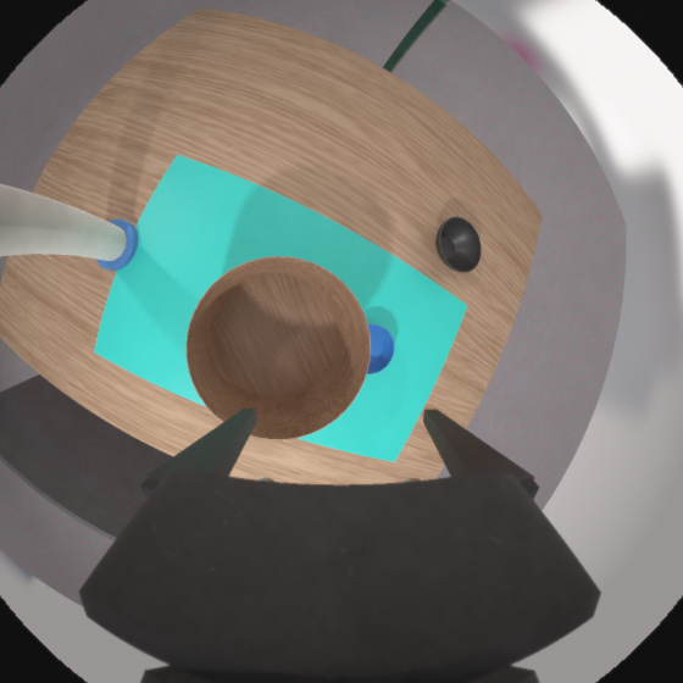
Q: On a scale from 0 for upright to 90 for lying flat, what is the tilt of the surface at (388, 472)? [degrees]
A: 90
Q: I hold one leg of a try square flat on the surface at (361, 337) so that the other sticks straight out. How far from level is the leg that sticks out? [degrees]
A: 0
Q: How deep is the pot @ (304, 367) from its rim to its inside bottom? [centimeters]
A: 14.2
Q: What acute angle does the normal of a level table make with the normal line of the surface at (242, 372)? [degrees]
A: 0
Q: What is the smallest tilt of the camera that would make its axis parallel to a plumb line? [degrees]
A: 19
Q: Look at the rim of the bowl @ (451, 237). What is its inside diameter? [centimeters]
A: 10.9
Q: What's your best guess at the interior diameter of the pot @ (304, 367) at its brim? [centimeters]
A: 22.0
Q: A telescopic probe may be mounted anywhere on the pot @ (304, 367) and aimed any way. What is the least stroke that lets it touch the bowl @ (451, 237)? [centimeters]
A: 22.4
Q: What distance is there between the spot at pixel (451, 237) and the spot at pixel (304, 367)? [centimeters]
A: 40.5
